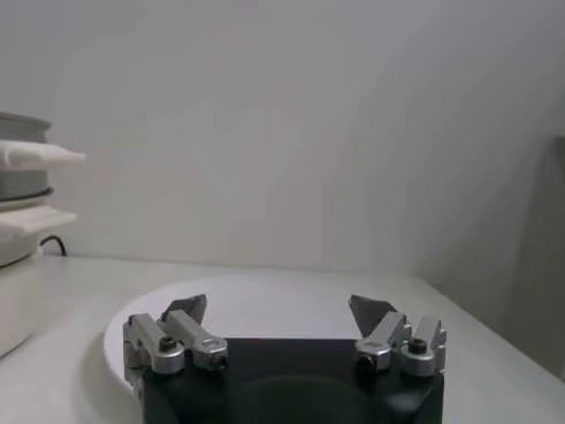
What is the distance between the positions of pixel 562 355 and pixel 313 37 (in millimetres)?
773

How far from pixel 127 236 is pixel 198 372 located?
59.1 centimetres

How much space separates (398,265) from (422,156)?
20.3 centimetres

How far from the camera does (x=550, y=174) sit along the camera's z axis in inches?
27.41

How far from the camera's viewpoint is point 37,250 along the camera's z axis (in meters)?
0.380

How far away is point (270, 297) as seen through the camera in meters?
0.539

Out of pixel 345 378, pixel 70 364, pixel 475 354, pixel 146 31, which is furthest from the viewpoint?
pixel 146 31

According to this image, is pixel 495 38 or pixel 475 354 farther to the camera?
pixel 495 38

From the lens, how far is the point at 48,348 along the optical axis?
1.185 ft

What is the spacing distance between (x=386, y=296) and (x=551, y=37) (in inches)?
20.31

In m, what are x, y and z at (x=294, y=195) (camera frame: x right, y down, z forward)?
(0.019, -0.030, 0.675)

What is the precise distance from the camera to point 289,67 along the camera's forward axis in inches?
25.03

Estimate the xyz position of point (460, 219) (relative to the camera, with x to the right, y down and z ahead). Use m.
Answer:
(0.323, 0.014, 0.702)

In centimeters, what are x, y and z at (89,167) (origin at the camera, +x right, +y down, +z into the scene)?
(-34.2, -7.8, 64.5)

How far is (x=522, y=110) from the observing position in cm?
67.1

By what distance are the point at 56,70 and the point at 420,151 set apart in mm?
641

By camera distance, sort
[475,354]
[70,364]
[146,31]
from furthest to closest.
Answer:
[146,31] → [475,354] → [70,364]

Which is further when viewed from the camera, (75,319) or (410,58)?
(410,58)

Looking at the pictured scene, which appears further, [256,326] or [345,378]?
[256,326]

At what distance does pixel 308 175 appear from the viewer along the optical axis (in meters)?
0.670

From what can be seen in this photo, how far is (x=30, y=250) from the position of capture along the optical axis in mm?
361

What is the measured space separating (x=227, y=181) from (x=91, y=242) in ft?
0.897

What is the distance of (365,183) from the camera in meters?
0.679
